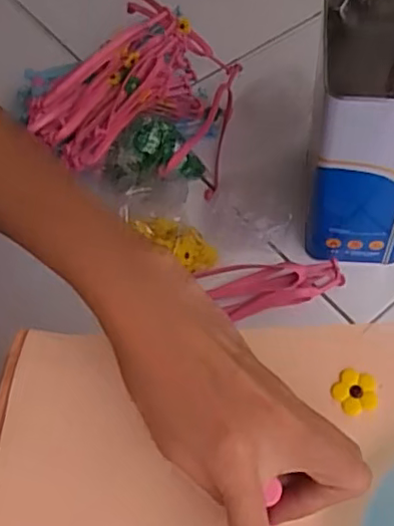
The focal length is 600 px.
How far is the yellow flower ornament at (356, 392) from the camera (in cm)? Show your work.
Opposite edges: (352, 367), (352, 416)
Real size ~ 2.6 cm
Size in pixels = 416 - 367 = 49 px
Depth = focal length * real size / size in pixels = 600 * 2.6 / 49 = 31.8 cm
